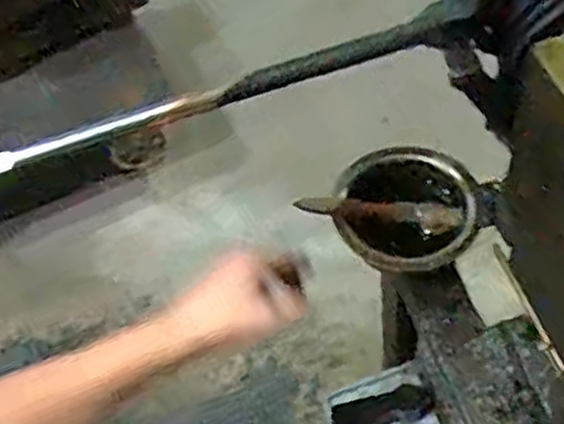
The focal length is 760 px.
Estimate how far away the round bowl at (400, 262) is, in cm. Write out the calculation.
Edge pixels: (333, 219), (478, 219)
Physical span across the view: about 13.5 cm
Apparent span = 478 - 333 = 145 px
Distance = focal length * physical span / apparent span = 760 * 13.5 / 145 = 70.8 cm
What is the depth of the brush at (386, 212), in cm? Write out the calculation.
Edge pixels: (292, 204), (464, 221)
Physical span across the view: about 15.7 cm
Apparent span = sqrt((464 - 292)^2 + (221 - 204)^2) = 173 px
Distance = focal length * physical span / apparent span = 760 * 15.7 / 173 = 69.0 cm
